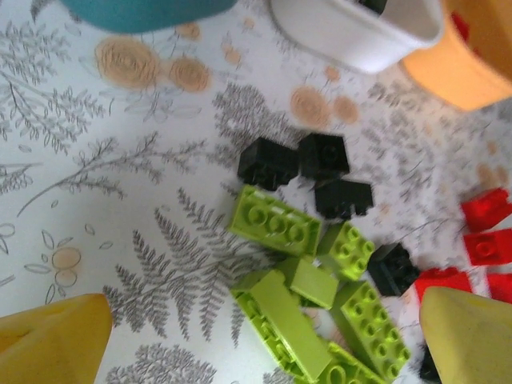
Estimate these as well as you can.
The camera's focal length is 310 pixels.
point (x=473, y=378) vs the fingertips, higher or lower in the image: lower
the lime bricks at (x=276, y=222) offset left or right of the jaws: 1 centimeter right
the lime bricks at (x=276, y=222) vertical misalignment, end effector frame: 4 centimeters down
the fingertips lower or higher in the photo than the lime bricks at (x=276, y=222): lower
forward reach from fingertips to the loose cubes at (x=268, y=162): 12 centimeters
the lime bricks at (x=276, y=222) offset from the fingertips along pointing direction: 11 centimeters
